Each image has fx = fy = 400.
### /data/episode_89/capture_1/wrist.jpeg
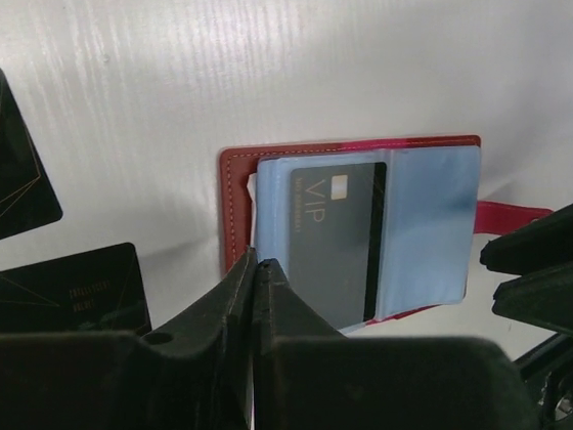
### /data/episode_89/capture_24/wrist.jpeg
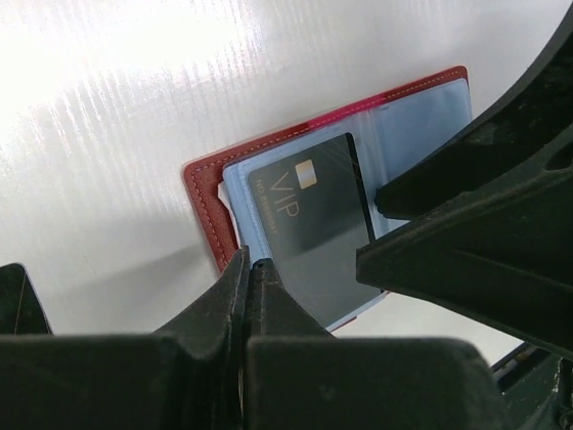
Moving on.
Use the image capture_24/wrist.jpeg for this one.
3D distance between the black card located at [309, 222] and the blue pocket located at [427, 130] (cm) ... 8.1
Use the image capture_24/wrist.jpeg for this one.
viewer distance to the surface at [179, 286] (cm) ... 16.7
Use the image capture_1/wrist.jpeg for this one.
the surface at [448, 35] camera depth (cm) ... 21.0
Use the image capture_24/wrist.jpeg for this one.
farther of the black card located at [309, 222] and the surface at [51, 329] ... black card located at [309, 222]
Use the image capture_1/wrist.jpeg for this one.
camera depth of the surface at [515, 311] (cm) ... 15.9
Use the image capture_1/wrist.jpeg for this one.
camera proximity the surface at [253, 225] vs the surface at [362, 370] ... surface at [362, 370]
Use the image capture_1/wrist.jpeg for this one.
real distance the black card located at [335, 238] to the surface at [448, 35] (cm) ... 12.3
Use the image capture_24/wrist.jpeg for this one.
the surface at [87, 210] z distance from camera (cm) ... 14.4
